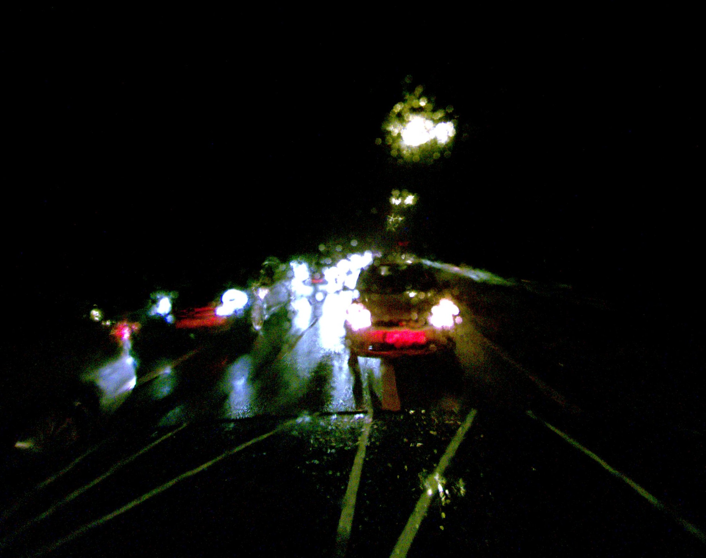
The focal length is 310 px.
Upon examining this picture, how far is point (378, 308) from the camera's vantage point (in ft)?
14.8

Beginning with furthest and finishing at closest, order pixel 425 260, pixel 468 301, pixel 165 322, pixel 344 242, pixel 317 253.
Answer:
1. pixel 344 242
2. pixel 317 253
3. pixel 425 260
4. pixel 468 301
5. pixel 165 322

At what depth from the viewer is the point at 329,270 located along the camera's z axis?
1403 centimetres

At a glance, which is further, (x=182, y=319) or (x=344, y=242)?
(x=344, y=242)

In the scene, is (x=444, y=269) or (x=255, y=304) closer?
(x=255, y=304)

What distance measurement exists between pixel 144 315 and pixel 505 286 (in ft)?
27.6

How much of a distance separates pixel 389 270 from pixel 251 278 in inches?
196

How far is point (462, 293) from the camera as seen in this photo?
35.3 ft

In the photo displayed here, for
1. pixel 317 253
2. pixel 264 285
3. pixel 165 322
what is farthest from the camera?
pixel 317 253

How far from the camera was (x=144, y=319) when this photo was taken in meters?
5.67

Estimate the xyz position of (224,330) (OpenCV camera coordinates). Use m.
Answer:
(-2.36, 0.95, 5.91)

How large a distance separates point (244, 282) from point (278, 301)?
1.73 meters

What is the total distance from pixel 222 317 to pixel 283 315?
320cm

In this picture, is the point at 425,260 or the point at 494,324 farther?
the point at 425,260

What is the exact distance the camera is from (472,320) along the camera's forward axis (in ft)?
23.4

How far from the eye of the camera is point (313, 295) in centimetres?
1357

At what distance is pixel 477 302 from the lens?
900 cm

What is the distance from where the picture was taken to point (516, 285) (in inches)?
297

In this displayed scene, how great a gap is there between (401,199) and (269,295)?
46447 millimetres

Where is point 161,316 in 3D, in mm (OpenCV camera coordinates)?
(-3512, 685, 5949)

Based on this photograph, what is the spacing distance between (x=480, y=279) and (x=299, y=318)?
629cm

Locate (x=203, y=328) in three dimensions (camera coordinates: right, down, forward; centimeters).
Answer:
(-269, 88, 581)

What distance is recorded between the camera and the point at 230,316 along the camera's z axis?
6.04 metres
